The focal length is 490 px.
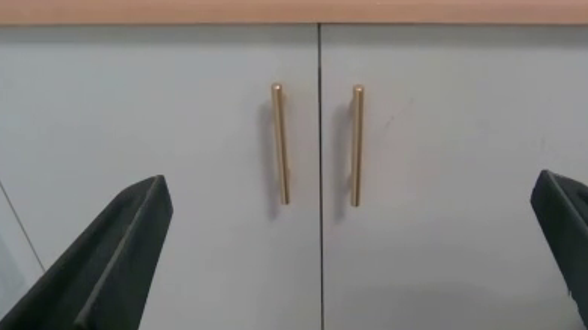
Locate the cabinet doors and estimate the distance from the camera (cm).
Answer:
(320, 220), 61.0 cm

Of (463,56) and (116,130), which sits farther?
(116,130)

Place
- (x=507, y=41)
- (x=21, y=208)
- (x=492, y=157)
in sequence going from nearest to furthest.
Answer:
(x=507, y=41)
(x=492, y=157)
(x=21, y=208)

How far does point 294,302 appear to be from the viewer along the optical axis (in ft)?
2.293

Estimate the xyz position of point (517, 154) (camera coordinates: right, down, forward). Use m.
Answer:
(0.247, -0.011, 0.532)

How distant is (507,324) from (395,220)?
0.883 ft

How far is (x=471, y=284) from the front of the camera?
2.130ft

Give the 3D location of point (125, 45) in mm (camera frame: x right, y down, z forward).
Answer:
(-166, -116, 505)

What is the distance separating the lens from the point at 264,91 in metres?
0.519

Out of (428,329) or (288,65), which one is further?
(428,329)

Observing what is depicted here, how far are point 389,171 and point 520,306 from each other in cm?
30.8

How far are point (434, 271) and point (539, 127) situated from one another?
0.775ft

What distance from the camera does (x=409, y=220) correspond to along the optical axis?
598 mm

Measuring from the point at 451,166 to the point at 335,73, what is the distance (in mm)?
172

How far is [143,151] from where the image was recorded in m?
0.573

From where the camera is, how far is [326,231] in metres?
0.618

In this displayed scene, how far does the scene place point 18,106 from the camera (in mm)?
555

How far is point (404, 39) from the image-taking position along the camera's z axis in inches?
18.68
